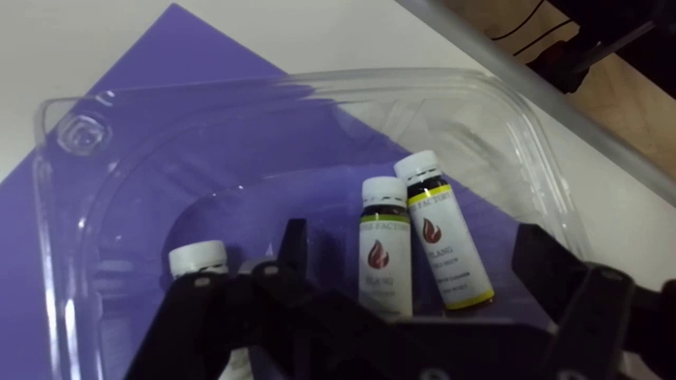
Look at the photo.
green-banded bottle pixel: (384,258)
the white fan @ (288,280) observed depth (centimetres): Not visible
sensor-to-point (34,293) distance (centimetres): 15.3
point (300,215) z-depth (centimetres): 18.8
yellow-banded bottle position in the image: (448,245)
